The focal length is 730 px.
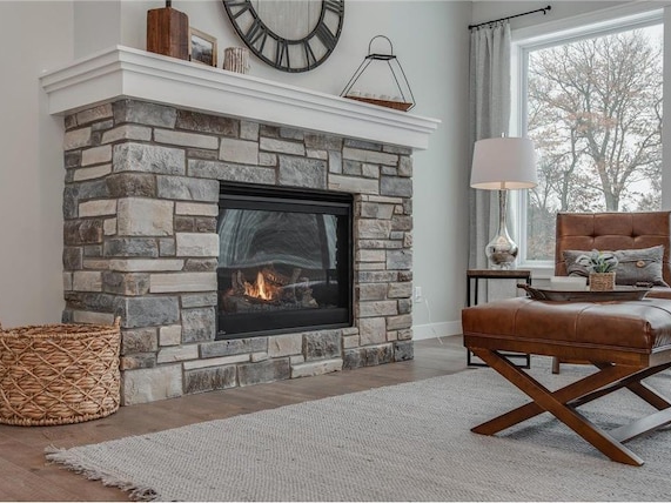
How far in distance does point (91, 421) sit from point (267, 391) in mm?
833

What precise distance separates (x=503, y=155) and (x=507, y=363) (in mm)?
1983

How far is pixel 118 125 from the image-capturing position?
308cm

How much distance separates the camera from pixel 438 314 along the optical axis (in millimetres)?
5403

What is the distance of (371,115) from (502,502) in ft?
8.57

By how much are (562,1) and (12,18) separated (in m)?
3.75

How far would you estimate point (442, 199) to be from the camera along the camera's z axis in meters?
5.41

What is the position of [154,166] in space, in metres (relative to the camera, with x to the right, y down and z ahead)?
(-0.78, -0.37, 3.13)

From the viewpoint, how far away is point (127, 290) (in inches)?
120

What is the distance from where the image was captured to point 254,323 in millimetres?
3622

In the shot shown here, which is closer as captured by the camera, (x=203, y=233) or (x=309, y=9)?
(x=203, y=233)

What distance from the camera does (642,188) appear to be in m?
5.00

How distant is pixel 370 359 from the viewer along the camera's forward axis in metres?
4.11

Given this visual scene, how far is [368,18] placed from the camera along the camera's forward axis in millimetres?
4645

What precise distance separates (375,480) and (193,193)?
1.73 meters

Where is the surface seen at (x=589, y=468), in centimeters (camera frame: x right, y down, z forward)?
(74, 63, 209)

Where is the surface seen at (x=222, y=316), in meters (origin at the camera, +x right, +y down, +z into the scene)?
(-0.54, 0.31, 3.49)

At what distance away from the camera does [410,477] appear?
2.02 m

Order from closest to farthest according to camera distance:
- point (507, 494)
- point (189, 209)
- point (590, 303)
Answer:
point (507, 494), point (590, 303), point (189, 209)

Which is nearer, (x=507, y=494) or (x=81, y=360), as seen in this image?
(x=507, y=494)

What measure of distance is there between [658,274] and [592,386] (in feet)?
6.30

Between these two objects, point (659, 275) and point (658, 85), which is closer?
point (659, 275)

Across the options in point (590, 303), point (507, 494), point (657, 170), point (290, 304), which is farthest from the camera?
point (657, 170)
